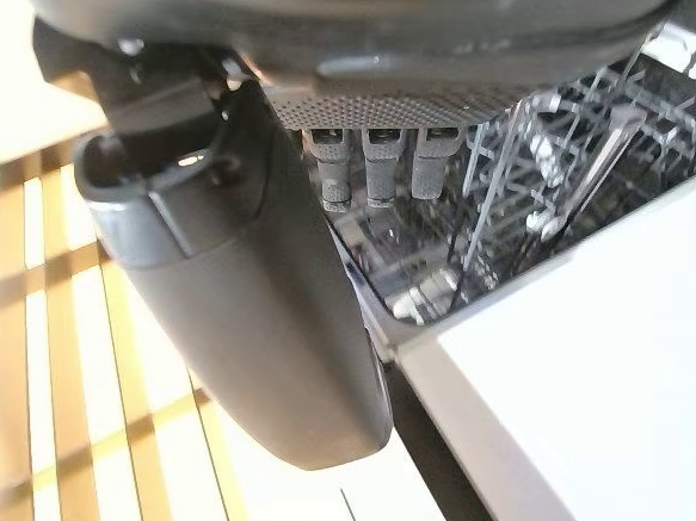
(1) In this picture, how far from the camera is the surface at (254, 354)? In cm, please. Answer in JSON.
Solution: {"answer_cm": 6.6}
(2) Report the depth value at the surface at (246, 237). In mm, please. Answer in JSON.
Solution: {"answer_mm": 55}
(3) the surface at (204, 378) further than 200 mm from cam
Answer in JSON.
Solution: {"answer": false}
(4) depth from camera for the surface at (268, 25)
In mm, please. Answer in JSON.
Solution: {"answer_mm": 48}
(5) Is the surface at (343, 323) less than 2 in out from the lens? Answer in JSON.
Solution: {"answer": false}
